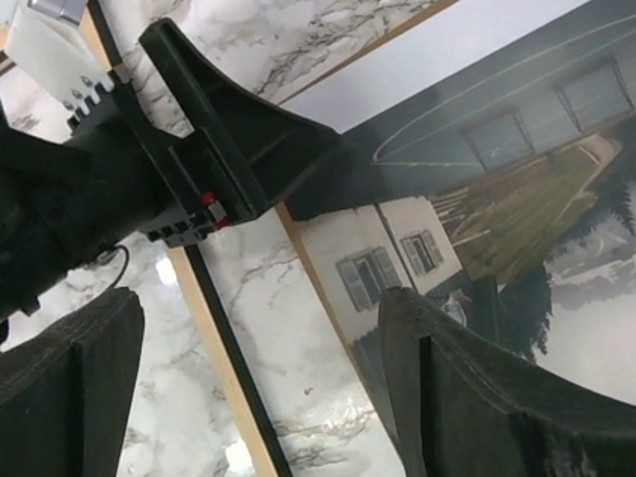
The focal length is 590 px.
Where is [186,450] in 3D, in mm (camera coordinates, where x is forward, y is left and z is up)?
(449, 101, -161)

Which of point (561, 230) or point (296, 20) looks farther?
point (296, 20)

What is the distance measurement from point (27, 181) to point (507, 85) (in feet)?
0.89

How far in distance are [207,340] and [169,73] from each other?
0.21m

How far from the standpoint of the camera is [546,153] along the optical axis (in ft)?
1.16

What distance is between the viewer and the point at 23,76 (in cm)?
46.5

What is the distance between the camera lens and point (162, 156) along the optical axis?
0.910ft

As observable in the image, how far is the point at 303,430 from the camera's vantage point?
419 mm

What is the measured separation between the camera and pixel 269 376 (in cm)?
42.3

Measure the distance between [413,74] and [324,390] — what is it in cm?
21.8

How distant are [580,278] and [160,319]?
291 mm

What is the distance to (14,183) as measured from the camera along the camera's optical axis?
0.717ft

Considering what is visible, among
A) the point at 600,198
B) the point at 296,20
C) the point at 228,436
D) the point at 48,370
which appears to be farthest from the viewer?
the point at 228,436

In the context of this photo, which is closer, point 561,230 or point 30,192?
point 30,192

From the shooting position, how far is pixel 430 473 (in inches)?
4.21

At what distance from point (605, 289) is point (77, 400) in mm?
325

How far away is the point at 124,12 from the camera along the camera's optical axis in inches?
17.07

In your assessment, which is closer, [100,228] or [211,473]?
[100,228]

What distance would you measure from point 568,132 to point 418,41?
0.346 feet

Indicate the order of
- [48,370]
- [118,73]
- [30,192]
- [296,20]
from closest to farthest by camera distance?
[48,370] < [30,192] < [118,73] < [296,20]

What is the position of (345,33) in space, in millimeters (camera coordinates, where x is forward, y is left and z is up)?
(386, -18, 134)

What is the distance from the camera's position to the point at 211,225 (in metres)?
0.29

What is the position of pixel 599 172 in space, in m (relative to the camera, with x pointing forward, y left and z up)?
(0.347, -0.161, 0.038)
